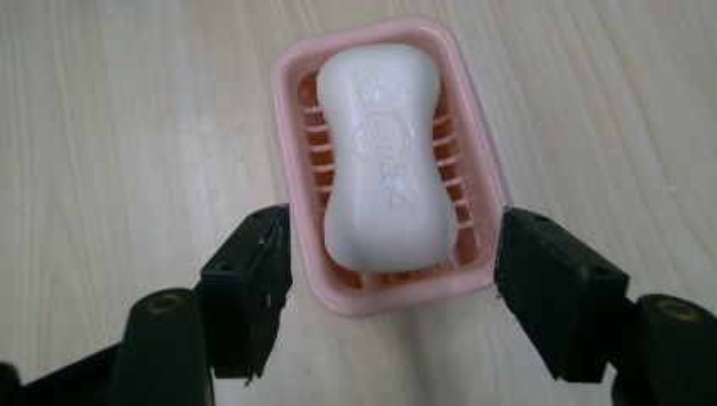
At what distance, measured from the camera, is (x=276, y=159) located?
188mm

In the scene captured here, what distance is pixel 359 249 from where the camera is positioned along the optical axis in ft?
0.444

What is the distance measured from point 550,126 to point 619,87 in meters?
0.043

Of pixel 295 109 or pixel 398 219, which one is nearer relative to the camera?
pixel 398 219

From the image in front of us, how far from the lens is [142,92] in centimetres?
20.0

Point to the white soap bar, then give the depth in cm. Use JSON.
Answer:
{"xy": [388, 159], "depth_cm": 13.6}

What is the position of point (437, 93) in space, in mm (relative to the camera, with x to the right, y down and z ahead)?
(32, -44, 148)

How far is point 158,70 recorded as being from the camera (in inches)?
7.95

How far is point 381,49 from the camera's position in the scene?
147mm

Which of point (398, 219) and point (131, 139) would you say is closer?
point (398, 219)

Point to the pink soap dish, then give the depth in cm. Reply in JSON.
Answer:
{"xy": [291, 109], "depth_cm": 15.8}

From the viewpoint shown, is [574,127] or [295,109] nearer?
[295,109]

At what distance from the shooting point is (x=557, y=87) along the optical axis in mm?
190

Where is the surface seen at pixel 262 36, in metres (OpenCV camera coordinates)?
(-0.053, -0.092, 0.203)

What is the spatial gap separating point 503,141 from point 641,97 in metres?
0.076

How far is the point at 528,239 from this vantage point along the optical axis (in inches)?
3.29

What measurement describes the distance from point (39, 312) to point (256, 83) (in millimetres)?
156

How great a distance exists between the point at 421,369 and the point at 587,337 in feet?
0.362

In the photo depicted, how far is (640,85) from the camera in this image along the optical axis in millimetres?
188
